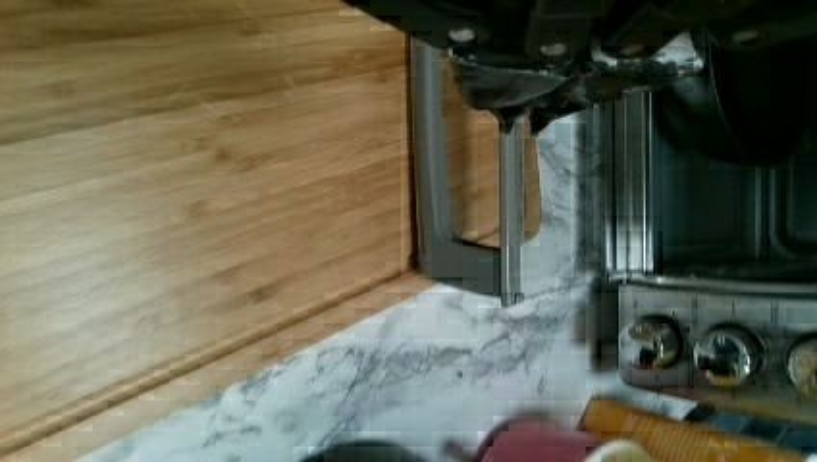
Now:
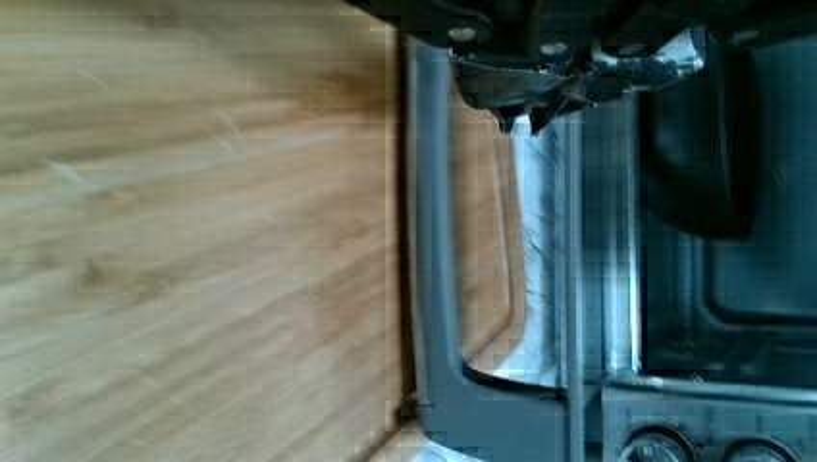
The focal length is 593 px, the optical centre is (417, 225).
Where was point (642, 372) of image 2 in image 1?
[654, 273]
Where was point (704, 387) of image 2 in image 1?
[695, 279]
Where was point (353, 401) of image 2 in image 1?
[375, 245]
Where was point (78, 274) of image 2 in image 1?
[215, 154]
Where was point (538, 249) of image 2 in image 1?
[573, 174]
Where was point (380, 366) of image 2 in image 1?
[396, 229]
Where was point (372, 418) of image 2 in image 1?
[389, 258]
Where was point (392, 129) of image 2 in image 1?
[404, 81]
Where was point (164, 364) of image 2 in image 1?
[258, 202]
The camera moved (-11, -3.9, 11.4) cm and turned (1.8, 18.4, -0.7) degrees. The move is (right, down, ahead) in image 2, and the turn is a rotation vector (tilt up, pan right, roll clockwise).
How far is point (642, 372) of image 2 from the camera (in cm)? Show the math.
Same point in image 1: (654, 273)
Lens distortion: small
Corrected for the turn = (654, 273) rotated by (-1.8, -18.4, 0.7) degrees = (452, 290)
Disparity in x = 452 - 642 = -190 px
Pixels from centre = 452 - 417 = 35 px
Depth = (focal length · move right - pixels from centre · move ahead) / disparity = (593 · (-11) - 35 · 11.4) / (-190) = (-6523 - 399) / (-190) = -6922 / (-190) = 36.4 cm
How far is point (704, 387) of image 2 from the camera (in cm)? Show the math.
Same point in image 1: (695, 279)
Lens distortion: small
Corrected for the turn = (695, 279) rotated by (-1.8, -18.4, 0.7) degrees = (487, 294)
Disparity in x = 487 - 704 = -217 px
Pixels from centre = 487 - 417 = 70 px
Depth = (focal length · move right - pixels from centre · move ahead) / disparity = (593 · (-11) - 70 · 11.4) / (-217) = (-6523 - 798) / (-217) = -7321 / (-217) = 33.7 cm
